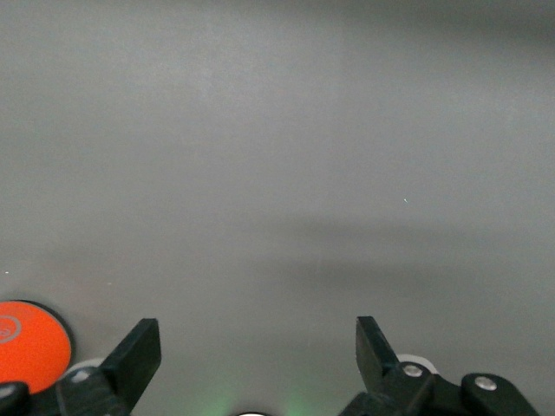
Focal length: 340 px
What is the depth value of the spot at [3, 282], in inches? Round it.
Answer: 24 inches
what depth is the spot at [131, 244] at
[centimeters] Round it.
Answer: 60 centimeters
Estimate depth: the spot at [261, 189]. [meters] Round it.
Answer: 0.57 meters
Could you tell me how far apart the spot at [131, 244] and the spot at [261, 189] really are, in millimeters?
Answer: 254 millimeters
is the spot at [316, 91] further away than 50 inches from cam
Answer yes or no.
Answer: no
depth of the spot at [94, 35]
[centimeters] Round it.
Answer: 52 centimeters
